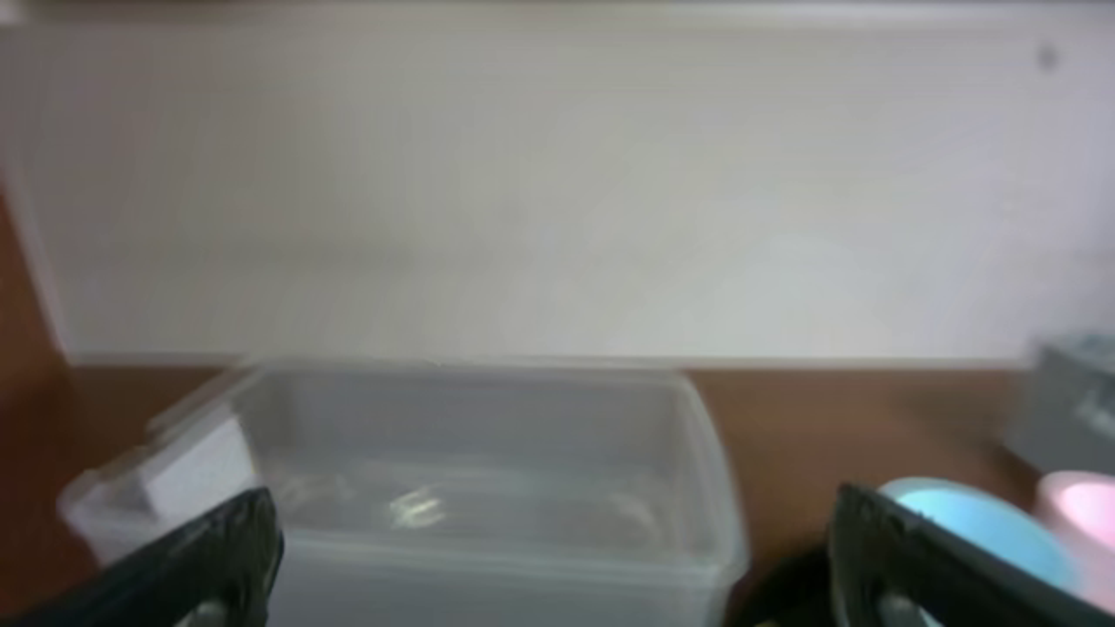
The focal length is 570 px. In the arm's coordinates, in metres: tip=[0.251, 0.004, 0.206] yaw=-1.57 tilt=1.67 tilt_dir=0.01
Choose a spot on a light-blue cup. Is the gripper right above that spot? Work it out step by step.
Light-blue cup: at (962, 507)
Going straight down, the gripper lands: below the image
Gap right in the image: about 0.215 m
Gap up in the image: about 0.165 m
Image right, in the arm's axes = (cos(yaw), sin(yaw)) = (cos(-1.57), sin(-1.57)) = (0.001, -1.000)
Image up, in the arm's axes = (-sin(yaw), cos(yaw)) = (1.000, 0.001)
Move = gap right * image right + gap up * image up = 0.215 * (0.001, -1.000) + 0.165 * (1.000, 0.001) = (0.165, -0.215) m
Goal = tip + move = (0.251, 0.004) + (0.165, -0.215) = (0.416, -0.211) m
Distance to move = sqrt(0.165^2 + (-0.215)^2) = 0.271 m
Lined up (within 0.02 m)? 0.271 >= 0.02, so no
